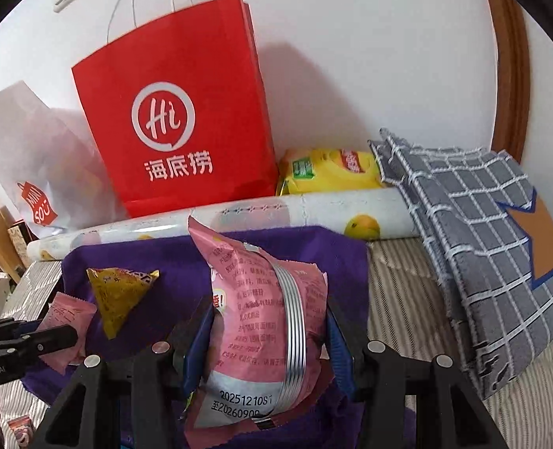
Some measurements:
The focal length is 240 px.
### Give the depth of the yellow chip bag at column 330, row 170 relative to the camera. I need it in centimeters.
30 cm.

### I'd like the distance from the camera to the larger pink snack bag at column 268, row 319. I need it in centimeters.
8 cm.

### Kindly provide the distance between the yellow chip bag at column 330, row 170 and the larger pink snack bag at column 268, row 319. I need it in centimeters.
25 cm.

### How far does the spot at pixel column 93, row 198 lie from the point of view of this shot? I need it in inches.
12 in.

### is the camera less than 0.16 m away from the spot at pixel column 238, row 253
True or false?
True.

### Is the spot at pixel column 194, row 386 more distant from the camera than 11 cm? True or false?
False.

